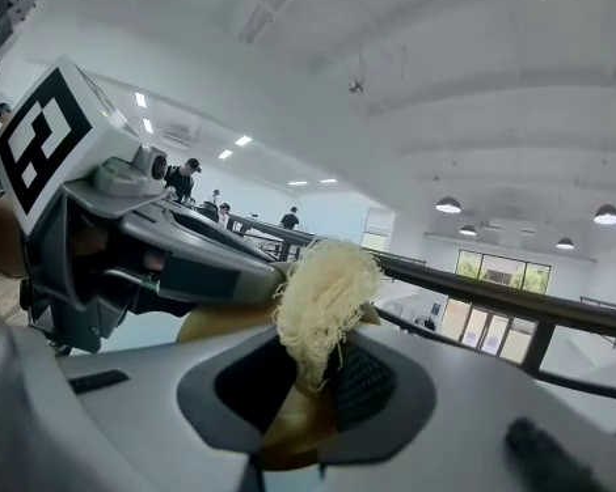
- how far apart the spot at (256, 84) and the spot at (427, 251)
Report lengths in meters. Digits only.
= 7.46
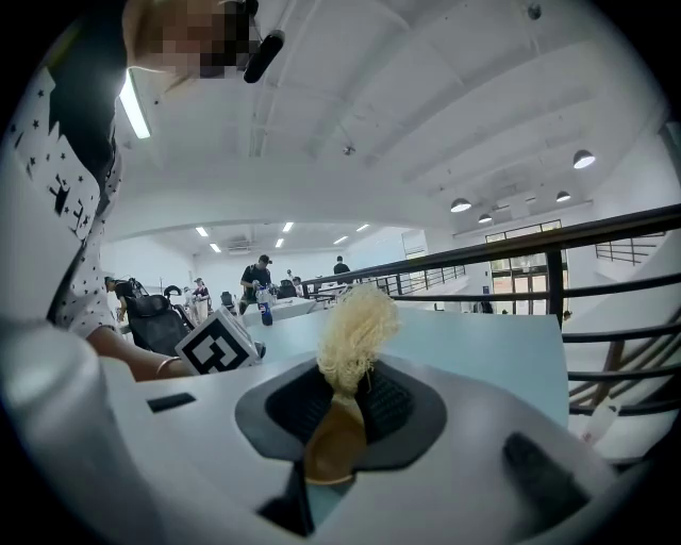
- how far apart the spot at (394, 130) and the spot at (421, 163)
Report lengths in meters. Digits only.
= 1.51
